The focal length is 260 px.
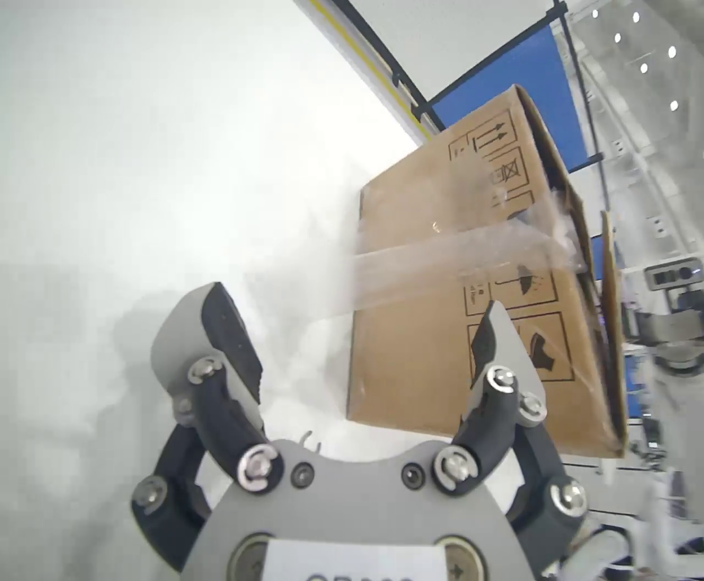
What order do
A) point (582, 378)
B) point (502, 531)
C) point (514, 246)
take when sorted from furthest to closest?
point (514, 246) > point (582, 378) > point (502, 531)

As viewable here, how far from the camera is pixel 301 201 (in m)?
0.23

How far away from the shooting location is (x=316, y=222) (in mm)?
234

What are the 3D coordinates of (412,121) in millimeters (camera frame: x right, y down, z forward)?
(424, -1372, 2103)

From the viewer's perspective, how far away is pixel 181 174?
0.527 ft

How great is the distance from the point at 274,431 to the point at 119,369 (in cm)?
9.2

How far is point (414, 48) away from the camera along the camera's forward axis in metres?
1.82

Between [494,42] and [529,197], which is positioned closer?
[529,197]

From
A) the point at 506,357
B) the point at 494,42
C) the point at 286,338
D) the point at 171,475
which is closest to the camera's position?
the point at 171,475

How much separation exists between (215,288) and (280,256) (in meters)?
0.10

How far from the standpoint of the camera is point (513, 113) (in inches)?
6.92

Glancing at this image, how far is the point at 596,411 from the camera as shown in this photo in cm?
10.5

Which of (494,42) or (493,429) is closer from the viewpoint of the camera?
(493,429)

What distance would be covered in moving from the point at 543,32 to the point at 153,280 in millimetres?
2637

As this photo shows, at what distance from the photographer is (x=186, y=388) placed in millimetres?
77

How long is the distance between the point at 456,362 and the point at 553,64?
2683mm

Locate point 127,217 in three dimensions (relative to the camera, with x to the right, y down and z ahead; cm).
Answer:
(-12.6, -4.0, 13.6)

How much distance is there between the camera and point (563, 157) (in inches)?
94.08

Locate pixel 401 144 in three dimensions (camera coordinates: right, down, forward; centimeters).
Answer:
(6.4, -22.2, 39.5)

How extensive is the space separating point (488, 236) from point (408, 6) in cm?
233.8

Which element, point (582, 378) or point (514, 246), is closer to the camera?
point (582, 378)

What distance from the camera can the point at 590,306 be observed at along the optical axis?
127 millimetres

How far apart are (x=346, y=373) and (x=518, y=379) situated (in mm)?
152
